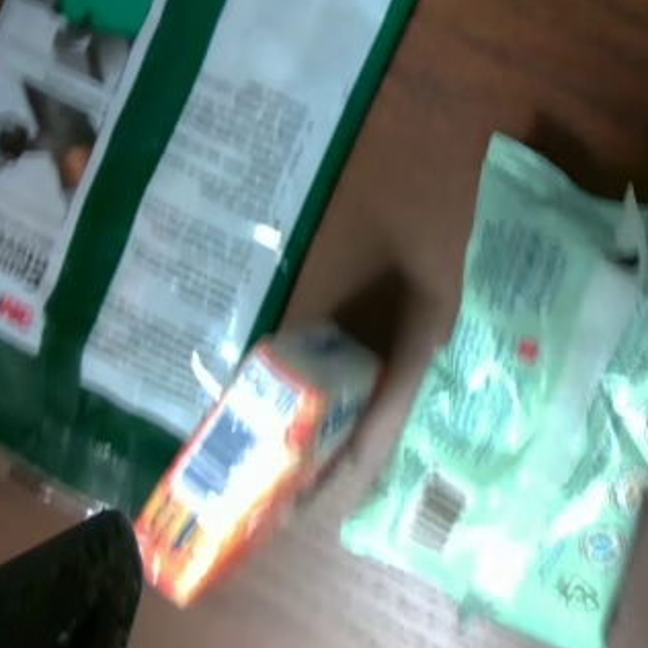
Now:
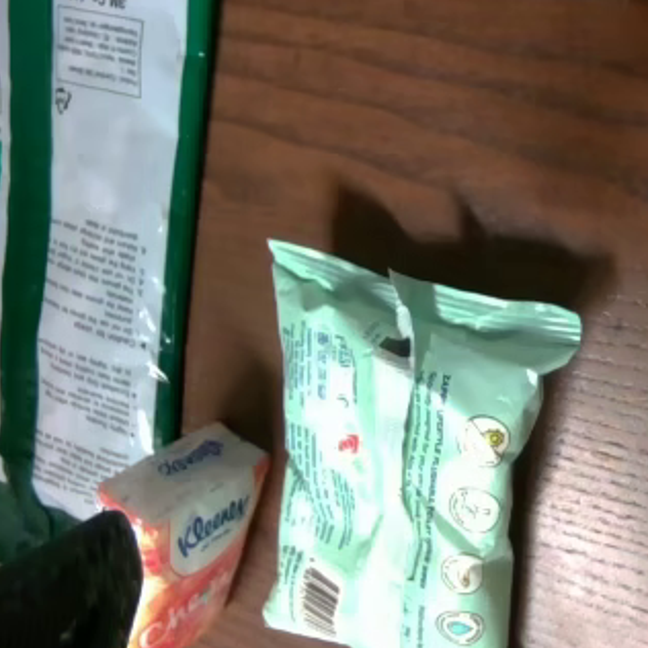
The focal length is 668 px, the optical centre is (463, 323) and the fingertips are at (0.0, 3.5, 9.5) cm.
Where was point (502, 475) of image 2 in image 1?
out of view
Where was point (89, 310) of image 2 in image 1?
[224, 173]
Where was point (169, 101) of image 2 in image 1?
out of view
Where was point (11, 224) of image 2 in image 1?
[145, 70]
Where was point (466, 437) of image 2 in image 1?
out of view
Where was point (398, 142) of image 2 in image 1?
[614, 87]
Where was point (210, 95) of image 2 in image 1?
out of view
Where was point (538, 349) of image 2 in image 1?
out of view
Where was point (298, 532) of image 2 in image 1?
[427, 436]
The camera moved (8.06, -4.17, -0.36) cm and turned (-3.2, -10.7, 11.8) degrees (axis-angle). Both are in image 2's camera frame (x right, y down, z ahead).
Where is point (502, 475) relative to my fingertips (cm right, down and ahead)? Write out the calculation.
Match in image 1: out of view, so can't triangulate
Estimated depth ≈ 15.6 cm
Right of the camera = (x − centre x) × depth ÷ focal length = (502 − 463) × 15.6 ÷ 668 = 0.9 cm
Down from the camera = (y − centre y) × depth ÷ focal length = (475 − 323) × 15.6 ÷ 668 = 3.5 cm
Offset = (right, down, depth) − fingertips = (0.9, 3.5, 15.6) − (0.0, 3.5, 9.5) = (0.9, 0.0, 6.1) cm
If I closed now, would that point be between the fingertips? no
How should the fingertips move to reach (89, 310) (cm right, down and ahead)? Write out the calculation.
Match in image 1: (224, 173)
Lens distortion: small
Without the rotation = (224, 173) rotated by (3.2, 10.7, -11.8) degrees = (327, 180)
Disparity in x = 327 − 89 = 238 px
Pixels from centre = 327 − 463 = -136 px
Depth = (focal length × move right − pixels from centre × move ahead) ÷ disparity = (668 × 8.06 − (-136) × (-0.36)) ÷ 238 = (5384.08 − 48.96) ÷ 238 = 5335.12 ÷ 238 = 22.4 cm
Right of the camera ≈ -12.7 cm
Down from the camera ≈ -0.4 cm
Offset = (right, down, depth) − fingertips = (-12.7, -0.4, 22.4) − (0.0, 3.5, 9.5) = (-12.7, -3.9, 12.9) cm
If I closed now, would that point be between the fingertips? no
